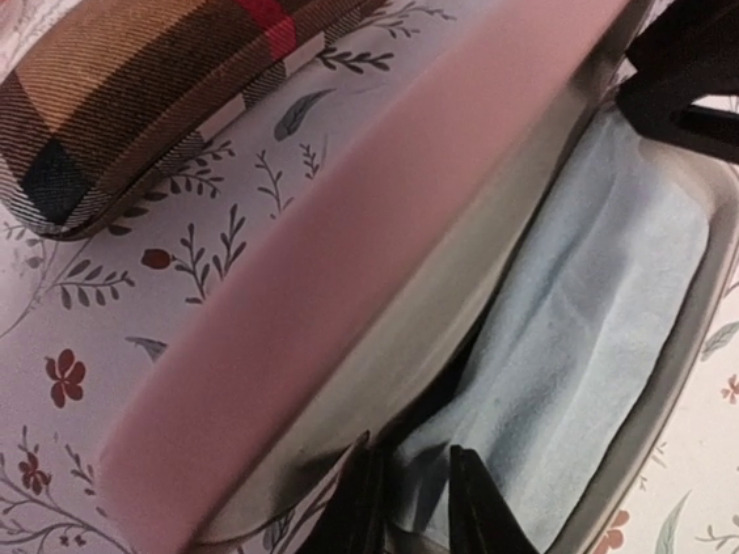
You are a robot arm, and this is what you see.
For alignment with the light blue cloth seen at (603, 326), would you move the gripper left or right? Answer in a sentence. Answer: The lateral correction needed for the light blue cloth seen at (603, 326) is to the right.
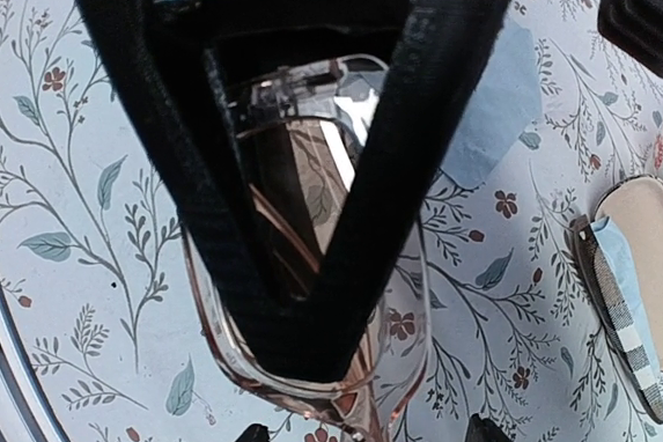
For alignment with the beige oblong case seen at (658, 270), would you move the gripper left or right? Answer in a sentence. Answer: The lateral correction needed for the beige oblong case seen at (658, 270) is to the right.
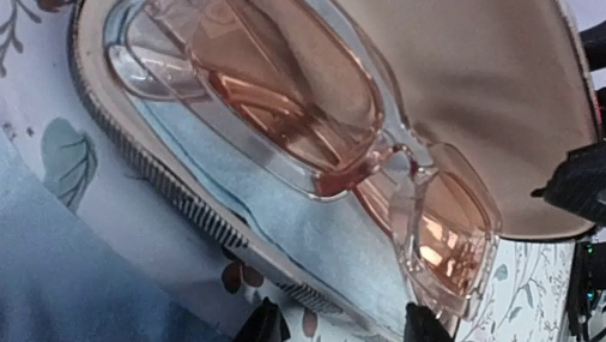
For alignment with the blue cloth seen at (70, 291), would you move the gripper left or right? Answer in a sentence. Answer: The lateral correction needed for the blue cloth seen at (70, 291) is to the left.
